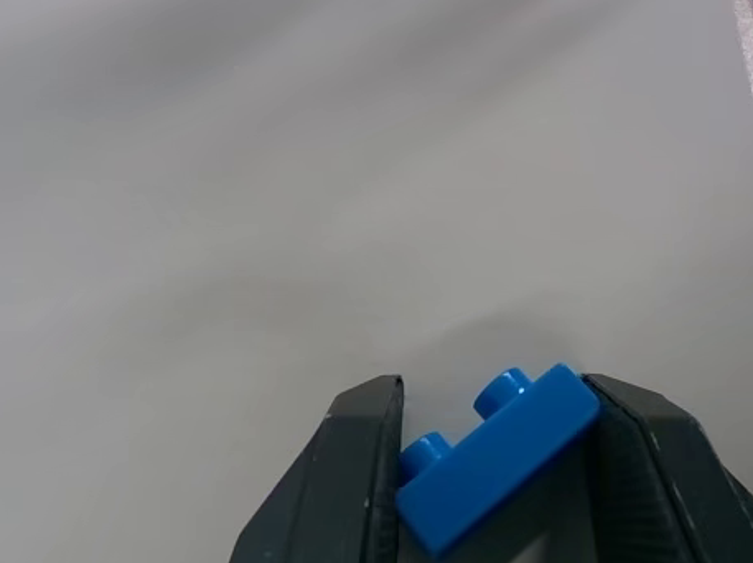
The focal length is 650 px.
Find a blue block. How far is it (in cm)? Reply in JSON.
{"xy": [457, 483], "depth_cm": 9.4}
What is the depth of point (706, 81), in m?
0.13
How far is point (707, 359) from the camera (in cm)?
10.3
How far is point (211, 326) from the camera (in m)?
0.12
